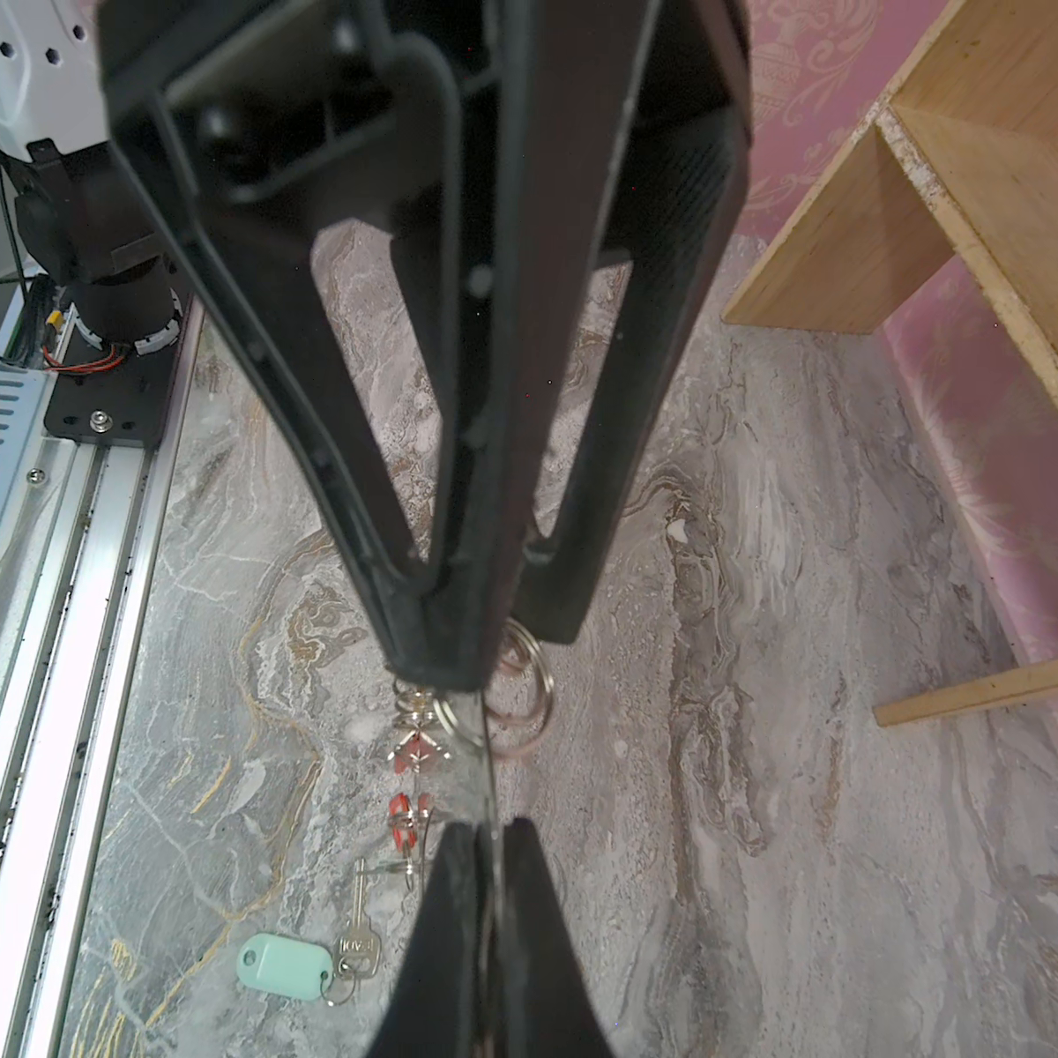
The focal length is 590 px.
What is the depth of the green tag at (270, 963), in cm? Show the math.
Actual size ~ 4.9 cm
Endpoints: (237, 955), (330, 977)
Size in the image = sqrt((330 - 237)**2 + (977 - 955)**2) = 96 px
Depth = focal length * actual size / size in the image = 590 * 4.9 / 96 = 30.1 cm
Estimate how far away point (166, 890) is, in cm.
31.1
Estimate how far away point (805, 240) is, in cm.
54.8
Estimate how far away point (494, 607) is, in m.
0.071
